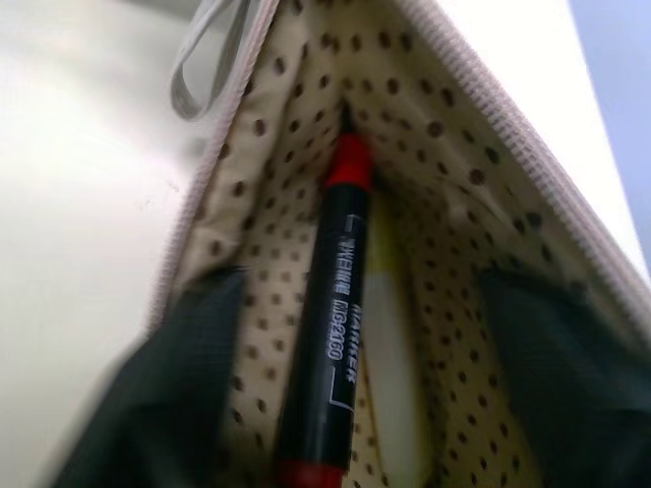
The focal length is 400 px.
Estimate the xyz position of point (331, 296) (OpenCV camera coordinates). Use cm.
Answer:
(0.3, 1.5, 11.1)

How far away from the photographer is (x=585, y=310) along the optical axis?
74 mm

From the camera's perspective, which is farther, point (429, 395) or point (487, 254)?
point (429, 395)

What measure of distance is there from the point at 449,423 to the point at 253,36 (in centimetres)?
12.4

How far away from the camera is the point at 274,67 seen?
0.276ft

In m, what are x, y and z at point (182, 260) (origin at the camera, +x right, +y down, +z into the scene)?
(-0.027, 0.003, 0.080)

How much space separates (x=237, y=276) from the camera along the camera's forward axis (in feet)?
0.29

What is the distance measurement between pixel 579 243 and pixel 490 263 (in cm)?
2.7

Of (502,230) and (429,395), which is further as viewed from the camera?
(429,395)

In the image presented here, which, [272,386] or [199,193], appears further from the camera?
[272,386]

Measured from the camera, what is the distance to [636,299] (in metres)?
0.07

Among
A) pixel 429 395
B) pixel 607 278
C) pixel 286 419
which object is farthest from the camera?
pixel 429 395

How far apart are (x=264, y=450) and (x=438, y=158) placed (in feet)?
0.28

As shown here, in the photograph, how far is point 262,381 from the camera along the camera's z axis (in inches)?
4.31

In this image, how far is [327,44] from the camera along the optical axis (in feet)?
0.31

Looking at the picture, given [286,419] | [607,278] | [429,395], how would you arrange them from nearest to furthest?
[607,278], [286,419], [429,395]

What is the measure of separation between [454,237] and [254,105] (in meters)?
0.06

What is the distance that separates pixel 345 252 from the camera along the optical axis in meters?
0.12

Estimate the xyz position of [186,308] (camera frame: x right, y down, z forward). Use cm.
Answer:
(-2.5, 1.2, 7.4)

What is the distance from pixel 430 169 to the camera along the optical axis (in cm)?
10.6

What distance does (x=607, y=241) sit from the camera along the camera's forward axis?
0.07m

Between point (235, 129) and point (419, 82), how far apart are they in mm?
42

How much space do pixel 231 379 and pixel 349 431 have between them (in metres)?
0.04
